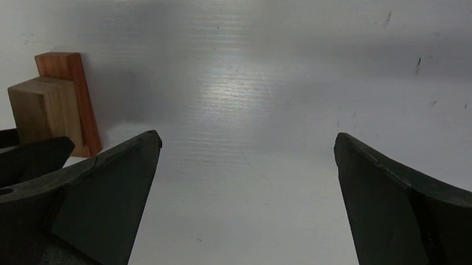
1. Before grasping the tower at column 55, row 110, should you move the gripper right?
nope
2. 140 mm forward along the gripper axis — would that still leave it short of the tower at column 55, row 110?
nope
